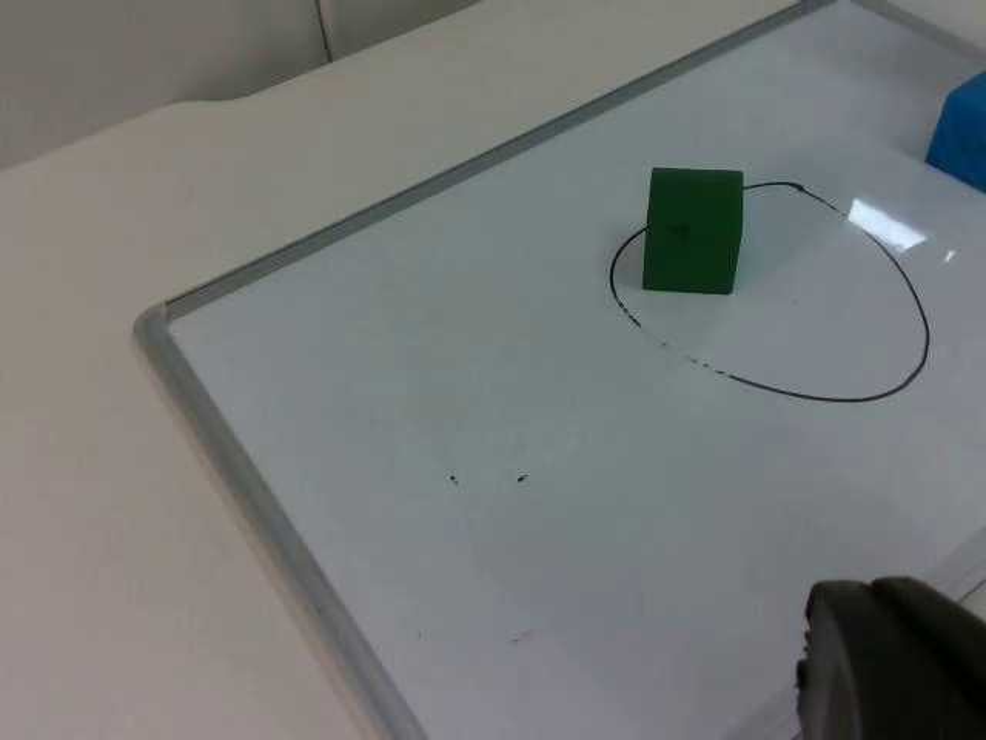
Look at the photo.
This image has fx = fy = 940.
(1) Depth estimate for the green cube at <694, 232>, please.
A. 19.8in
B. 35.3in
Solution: A
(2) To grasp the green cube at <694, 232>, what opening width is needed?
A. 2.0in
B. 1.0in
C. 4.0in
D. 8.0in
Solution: A
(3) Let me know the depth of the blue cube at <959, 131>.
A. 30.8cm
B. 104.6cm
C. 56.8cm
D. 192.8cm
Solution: C
